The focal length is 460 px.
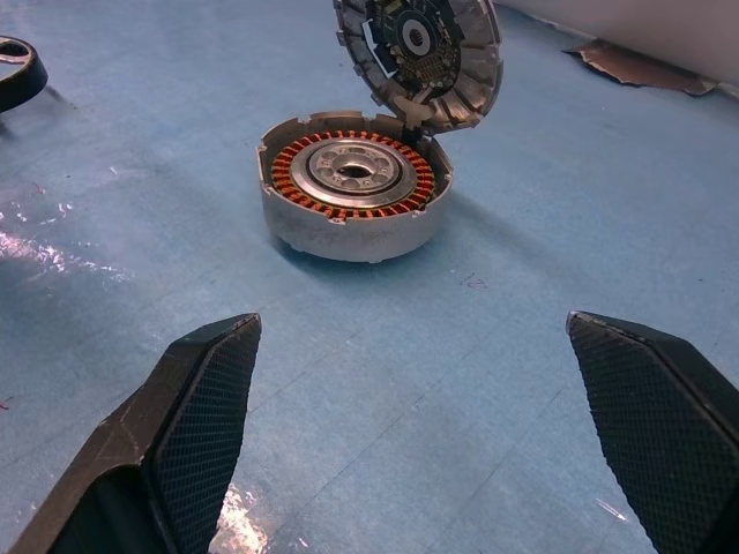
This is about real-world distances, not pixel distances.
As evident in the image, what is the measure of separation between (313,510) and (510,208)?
20.0 centimetres

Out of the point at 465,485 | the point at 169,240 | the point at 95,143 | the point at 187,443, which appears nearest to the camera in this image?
the point at 187,443

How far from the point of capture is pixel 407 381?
0.185 m

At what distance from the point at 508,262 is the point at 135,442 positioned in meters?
0.210

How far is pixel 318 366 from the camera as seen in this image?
0.185m

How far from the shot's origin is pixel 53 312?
19.0 centimetres

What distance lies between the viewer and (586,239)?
256 millimetres

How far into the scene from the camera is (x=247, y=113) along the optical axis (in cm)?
32.0

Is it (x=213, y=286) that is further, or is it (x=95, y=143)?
(x=95, y=143)

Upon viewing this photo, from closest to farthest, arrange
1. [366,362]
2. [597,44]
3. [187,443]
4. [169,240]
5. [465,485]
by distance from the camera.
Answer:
[187,443] → [465,485] → [366,362] → [169,240] → [597,44]

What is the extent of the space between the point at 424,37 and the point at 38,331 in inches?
8.26

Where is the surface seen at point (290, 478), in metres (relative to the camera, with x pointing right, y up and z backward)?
(-0.025, -0.069, -0.154)

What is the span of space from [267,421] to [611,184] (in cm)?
26.5

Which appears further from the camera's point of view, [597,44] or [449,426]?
[597,44]

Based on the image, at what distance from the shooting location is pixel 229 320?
100mm

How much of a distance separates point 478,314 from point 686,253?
14.0 cm

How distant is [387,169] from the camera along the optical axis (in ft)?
0.751

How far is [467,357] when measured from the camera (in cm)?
19.6

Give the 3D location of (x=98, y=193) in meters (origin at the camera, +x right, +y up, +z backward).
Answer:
(-0.144, 0.045, -0.245)

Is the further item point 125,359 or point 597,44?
point 597,44

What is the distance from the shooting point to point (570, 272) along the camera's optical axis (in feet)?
0.776

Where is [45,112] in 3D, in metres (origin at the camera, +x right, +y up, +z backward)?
(-0.214, 0.111, -0.302)

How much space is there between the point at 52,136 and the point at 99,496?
29.9 cm
